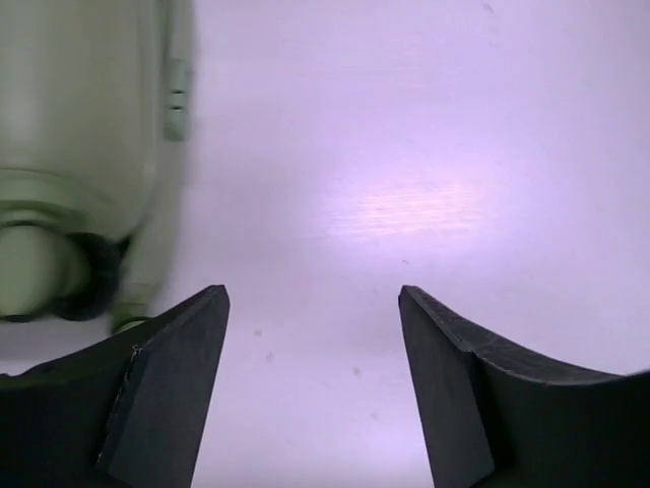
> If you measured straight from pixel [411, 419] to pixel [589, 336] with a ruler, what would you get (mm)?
They're about 207 mm apart.
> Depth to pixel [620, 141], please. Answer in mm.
Somewhere near 455 mm.
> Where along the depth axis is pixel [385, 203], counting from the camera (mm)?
441 mm, roughly.
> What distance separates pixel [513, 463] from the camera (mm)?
Depth: 65 mm.
